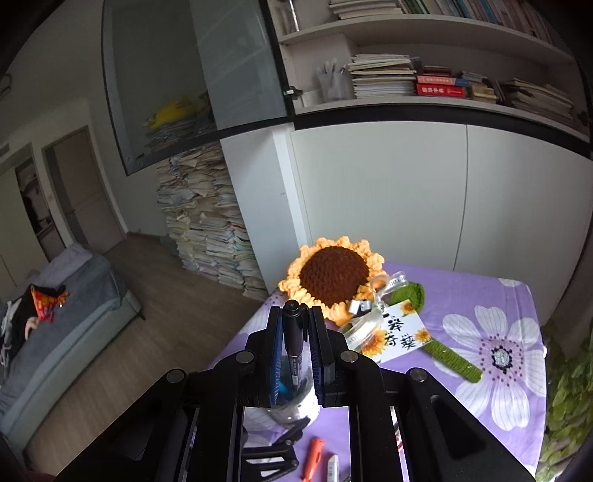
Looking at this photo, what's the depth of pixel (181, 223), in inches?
54.1in
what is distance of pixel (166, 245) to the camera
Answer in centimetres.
185.0cm
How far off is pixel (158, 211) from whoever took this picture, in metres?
2.135m
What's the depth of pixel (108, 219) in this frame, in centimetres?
275.6cm
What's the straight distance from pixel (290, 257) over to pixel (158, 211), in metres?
1.987m
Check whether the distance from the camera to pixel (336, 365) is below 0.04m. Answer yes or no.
no
